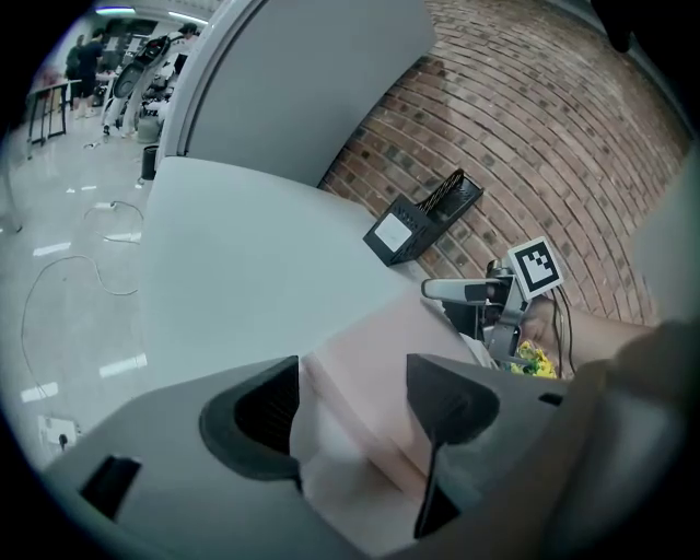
Q: Under 30 inches from the camera, the point at (491, 182)?
A) No B) Yes
A: B
Q: how far is it the point at (407, 236) to the point at (499, 271)
A) 6.9 inches B) 3.1 inches C) 15.0 inches
A: A
Q: depth of the point at (494, 179)
A) 25.0 inches B) 14.2 inches
A: B
Q: I'm wondering how far the point at (494, 179) is from the point at (405, 194).
A) 56.2 inches B) 25.6 inches C) 11.6 inches D) 5.3 inches
A: C
Q: If you stretched a string from the point at (430, 249) straight to the point at (491, 182), how long would it be?
A) 41.7 inches B) 22.0 inches C) 11.6 inches D) 6.1 inches
A: C
Q: closer to camera: the point at (336, 232) or the point at (430, 249)?
A) the point at (336, 232) B) the point at (430, 249)
A: A
Q: how about the point at (407, 236), is it farther than 5.4 inches from the camera
A) No B) Yes
A: B
